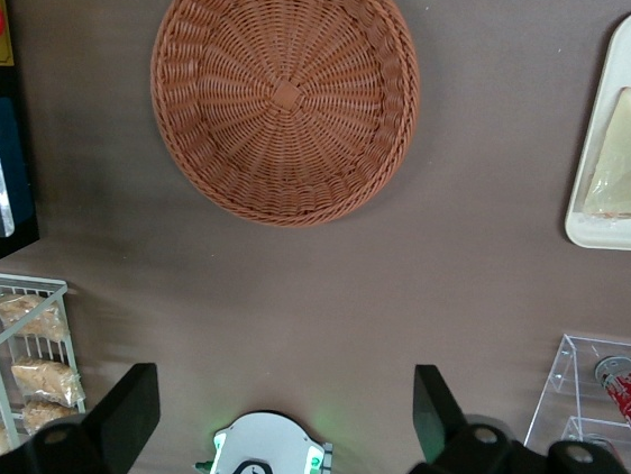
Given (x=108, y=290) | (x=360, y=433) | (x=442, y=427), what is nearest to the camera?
(x=442, y=427)

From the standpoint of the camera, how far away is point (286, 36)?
477 mm

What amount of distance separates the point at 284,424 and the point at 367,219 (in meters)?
0.365

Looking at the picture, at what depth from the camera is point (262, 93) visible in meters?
0.503

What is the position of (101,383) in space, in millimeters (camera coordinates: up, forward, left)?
(-251, 750, 366)

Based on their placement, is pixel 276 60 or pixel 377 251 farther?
pixel 377 251

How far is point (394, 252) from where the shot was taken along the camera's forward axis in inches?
22.78

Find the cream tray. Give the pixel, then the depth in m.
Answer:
[611, 233], 0.524 m

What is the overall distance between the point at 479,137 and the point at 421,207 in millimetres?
108

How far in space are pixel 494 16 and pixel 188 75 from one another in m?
0.344

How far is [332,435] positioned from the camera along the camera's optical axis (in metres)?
0.727

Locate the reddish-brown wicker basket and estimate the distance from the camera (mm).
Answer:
[285, 87], 497 mm

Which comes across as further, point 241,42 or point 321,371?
point 321,371

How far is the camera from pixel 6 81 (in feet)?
1.700

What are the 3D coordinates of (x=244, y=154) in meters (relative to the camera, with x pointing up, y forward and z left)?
(0.102, 0.538, 0.088)

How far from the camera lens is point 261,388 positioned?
27.79 inches

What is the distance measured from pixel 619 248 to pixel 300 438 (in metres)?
0.531

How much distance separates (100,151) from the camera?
0.578m

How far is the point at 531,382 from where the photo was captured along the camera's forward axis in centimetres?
63.1
